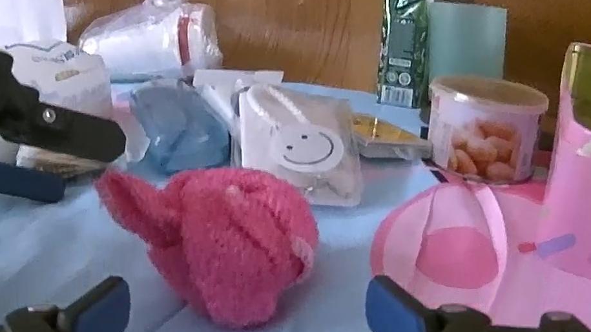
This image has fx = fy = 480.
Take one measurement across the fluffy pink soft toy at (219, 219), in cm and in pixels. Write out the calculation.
Physical span ≈ 5.8 cm
Edges: (158, 273), (272, 175)
Span in the image = √((272 − 158)² + (273 − 175)²) = 150 px
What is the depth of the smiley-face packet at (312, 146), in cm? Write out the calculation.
Physical span ≈ 7.2 cm
Edges: (237, 140), (357, 150)
Span in the image = √((357 − 237)² + (150 − 140)²) = 120 px
Distance from the camera = focal length × physical span / span in the image = 480 × 7.2 / 120 = 28.8 cm
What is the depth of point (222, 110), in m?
0.325
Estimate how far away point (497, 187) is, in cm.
27.4
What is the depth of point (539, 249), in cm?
20.8
